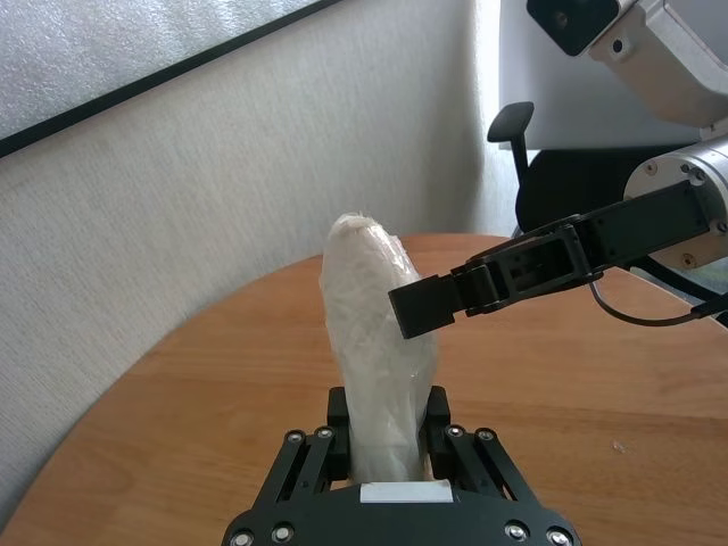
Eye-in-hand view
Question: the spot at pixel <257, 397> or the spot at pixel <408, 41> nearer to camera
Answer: the spot at pixel <257, 397>

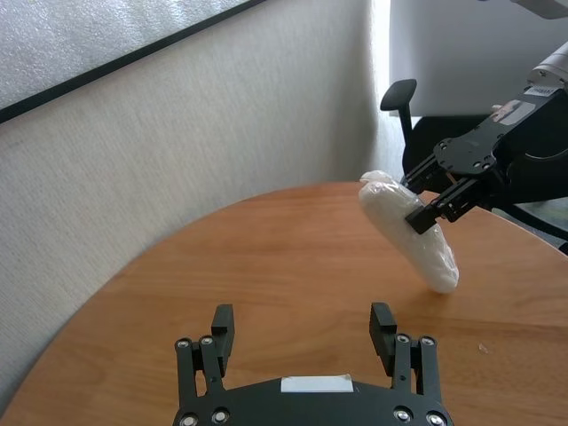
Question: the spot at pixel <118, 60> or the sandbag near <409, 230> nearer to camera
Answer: the sandbag near <409, 230>

